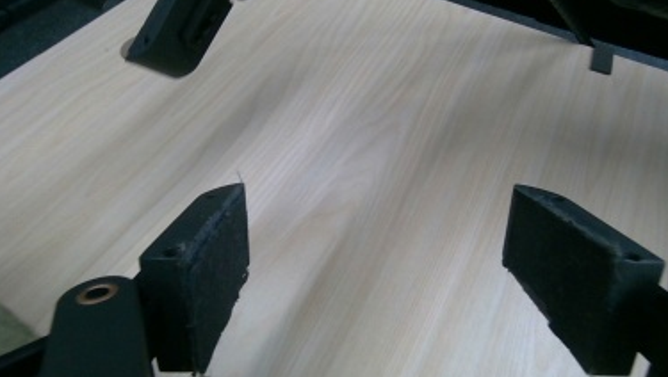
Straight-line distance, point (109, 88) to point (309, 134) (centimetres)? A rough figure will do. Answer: About 20 cm.
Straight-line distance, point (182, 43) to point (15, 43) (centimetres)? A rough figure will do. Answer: About 179 cm.
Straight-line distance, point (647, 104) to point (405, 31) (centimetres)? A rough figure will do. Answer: About 26 cm.
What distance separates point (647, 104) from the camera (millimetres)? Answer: About 372 mm.
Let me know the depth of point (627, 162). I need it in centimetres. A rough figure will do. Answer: About 33 cm.
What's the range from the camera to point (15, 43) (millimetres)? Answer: About 1457 mm.
